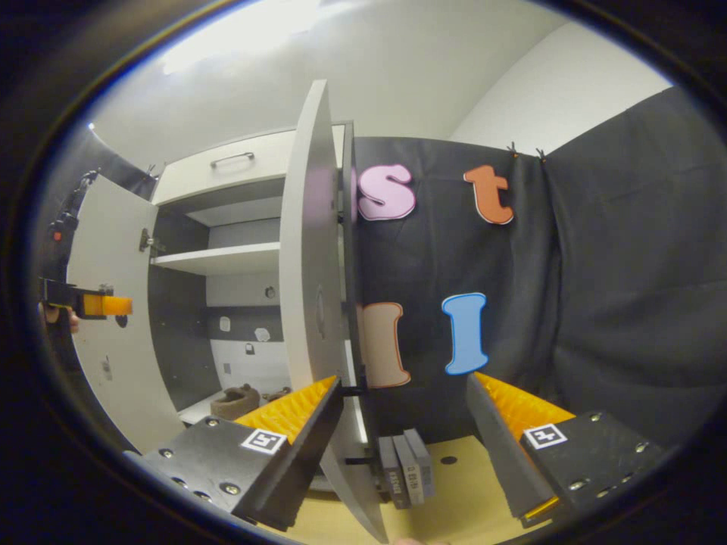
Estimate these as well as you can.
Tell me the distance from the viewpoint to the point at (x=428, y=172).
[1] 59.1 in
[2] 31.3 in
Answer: 2
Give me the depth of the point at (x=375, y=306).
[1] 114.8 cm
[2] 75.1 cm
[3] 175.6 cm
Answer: 2
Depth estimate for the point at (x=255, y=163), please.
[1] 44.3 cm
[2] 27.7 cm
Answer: 1
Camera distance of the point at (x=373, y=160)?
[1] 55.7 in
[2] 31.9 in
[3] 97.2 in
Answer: 2
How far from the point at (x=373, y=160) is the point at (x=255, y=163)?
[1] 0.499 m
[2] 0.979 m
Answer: 1
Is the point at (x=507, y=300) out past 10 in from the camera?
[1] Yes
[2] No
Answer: 1
